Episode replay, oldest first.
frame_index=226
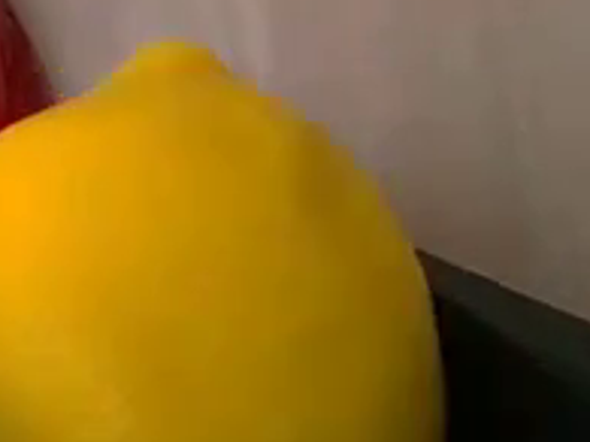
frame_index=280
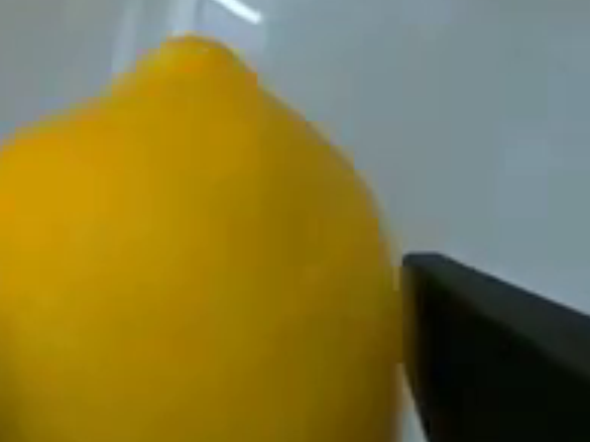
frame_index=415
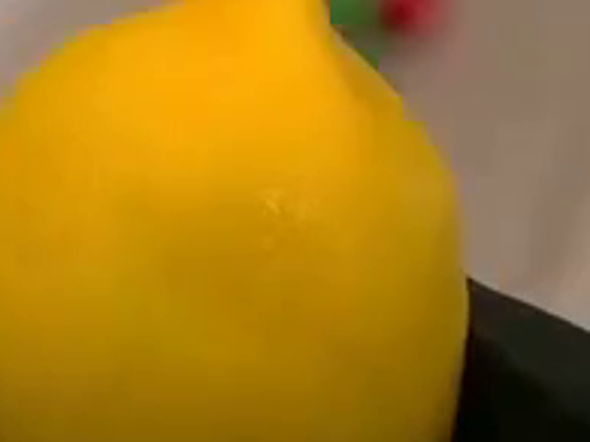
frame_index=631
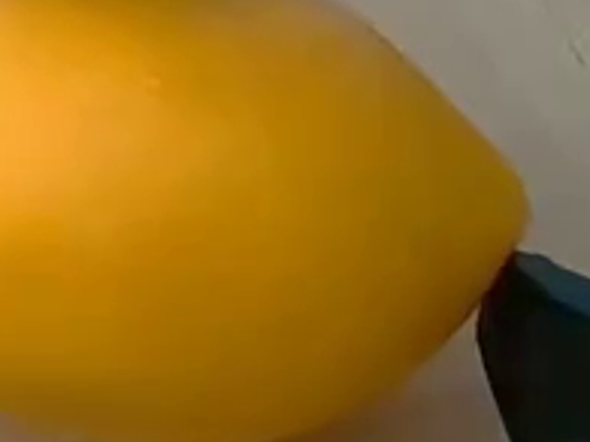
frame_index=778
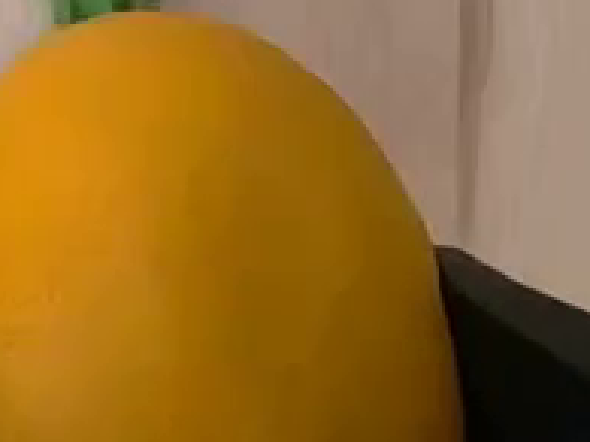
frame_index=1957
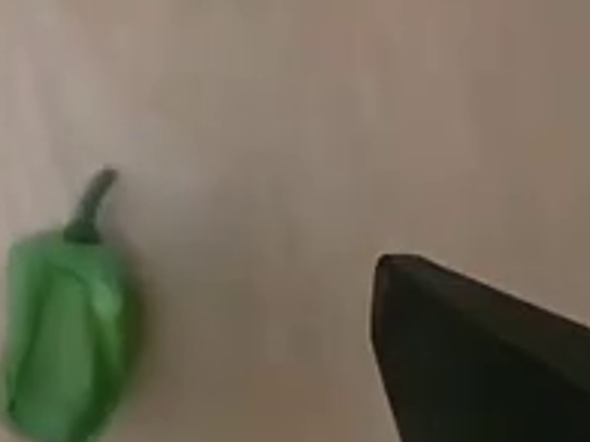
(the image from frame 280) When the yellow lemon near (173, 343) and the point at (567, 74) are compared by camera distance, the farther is the point at (567, 74).
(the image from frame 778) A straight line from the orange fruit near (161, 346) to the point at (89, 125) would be 2 cm long.
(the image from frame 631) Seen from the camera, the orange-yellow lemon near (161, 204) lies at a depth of 8 cm.
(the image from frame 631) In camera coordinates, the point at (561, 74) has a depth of 16 cm.
